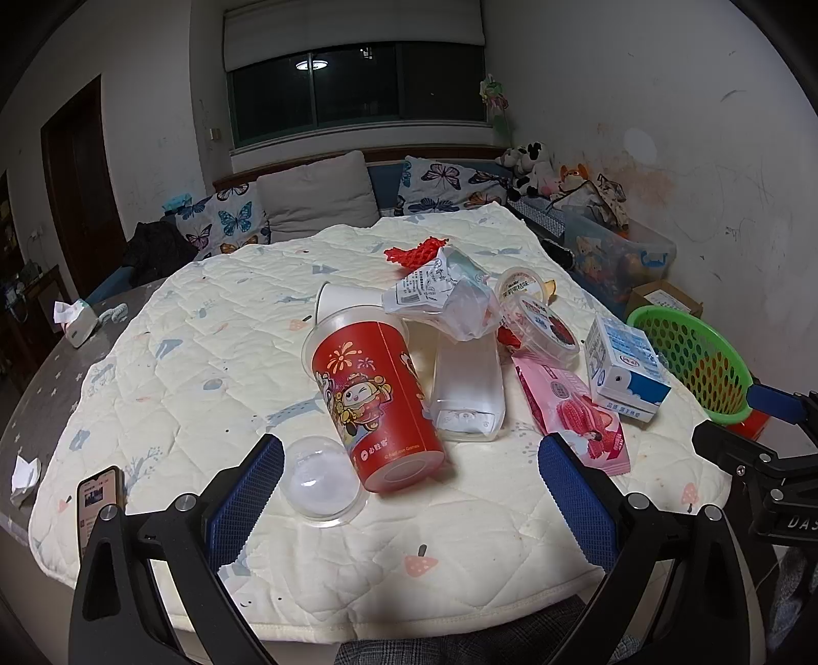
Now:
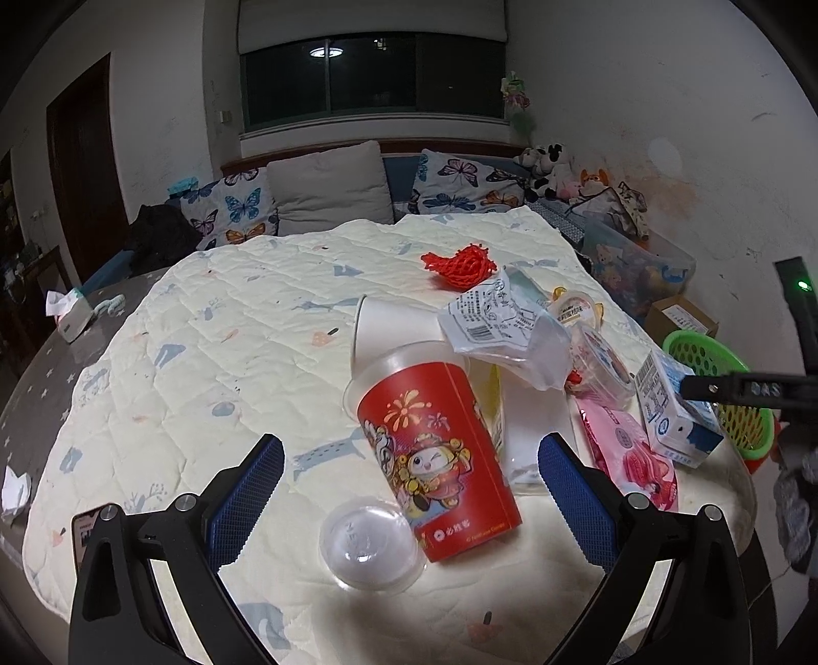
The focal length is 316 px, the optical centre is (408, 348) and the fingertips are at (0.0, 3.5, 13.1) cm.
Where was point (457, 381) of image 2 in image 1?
[387, 335]
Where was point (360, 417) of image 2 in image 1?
[313, 371]
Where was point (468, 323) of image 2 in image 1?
[405, 293]
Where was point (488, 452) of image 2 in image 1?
[410, 390]
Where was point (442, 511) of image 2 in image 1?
[366, 434]
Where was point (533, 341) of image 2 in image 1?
[450, 299]
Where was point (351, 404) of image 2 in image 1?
[308, 361]
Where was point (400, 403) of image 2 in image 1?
[338, 352]
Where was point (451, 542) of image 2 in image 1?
[373, 460]
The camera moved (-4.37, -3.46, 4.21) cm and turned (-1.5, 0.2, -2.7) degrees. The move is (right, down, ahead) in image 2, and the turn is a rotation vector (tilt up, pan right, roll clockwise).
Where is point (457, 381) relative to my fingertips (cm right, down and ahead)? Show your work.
In image 1: (387, 335)
Lens distortion: small
Corrected for the turn = (387, 335) rotated by (1.5, -0.2, 2.7) degrees = (387, 326)
Parallax in x = 387 - 457 = -70 px
Pixels from centre = 387 - 408 = -21 px
Depth = (focal length * move right - pixels from centre * move ahead) / parallax = (316 * (-4.37) - (-21) * 4.21) / (-70) = (-1380.92 - (-88.41)) / (-70) = -1292.51 / (-70) = 18.5 cm
Right of the camera = (x - centre x) * depth / focal length = (457 - 408) * 18.5 / 316 = 2.9 cm
Down from the camera = (y - centre y) * depth / focal length = (381 - 348) * 18.5 / 316 = 1.9 cm
From the fingertips = (right, down, depth) - fingertips = (2.9, 1.9, 18.5) - (0.0, 3.5, 13.1) = (2.9, -1.6, 5.4) cm
If I closed now, would that point be between the fingertips? no
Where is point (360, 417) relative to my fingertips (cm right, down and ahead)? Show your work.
In image 1: (313, 371)
Lens distortion: small
Corrected for the turn = (313, 371) rotated by (1.5, -0.2, 2.7) degrees = (311, 358)
Parallax in y = 358 - 417 = -59 px
Pixels from centre = 358 - 348 = 10 px
Depth = (focal length * move down - pixels from centre * move ahead) / parallax = (316 * (-3.46) - 10 * 4.21) / (-59) = (-1093.36 - 42.1) / (-59) = -1135.46 / (-59) = 19.2 cm
Right of the camera = (x - centre x) * depth / focal length = (360 - 408) * 19.2 / 316 = -2.9 cm
Down from the camera = (y - centre y) * depth / focal length = (417 - 348) * 19.2 / 316 = 4.2 cm
From the fingertips = (right, down, depth) - fingertips = (-2.9, 4.2, 19.2) - (0.0, 3.5, 13.1) = (-2.9, 0.7, 6.1) cm
If I closed now, would that point be between the fingertips? no
